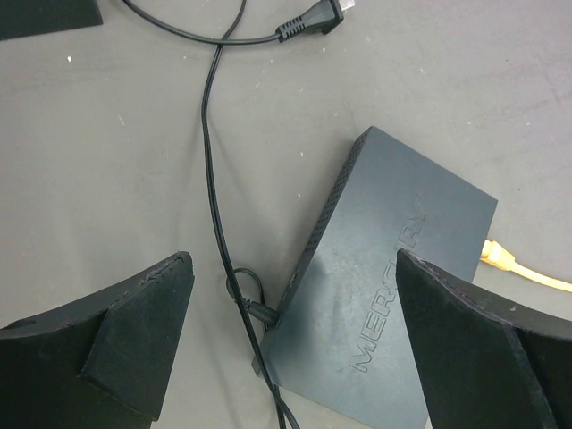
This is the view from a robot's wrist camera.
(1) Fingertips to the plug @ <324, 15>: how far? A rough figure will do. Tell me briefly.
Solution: About 7 inches straight-line.
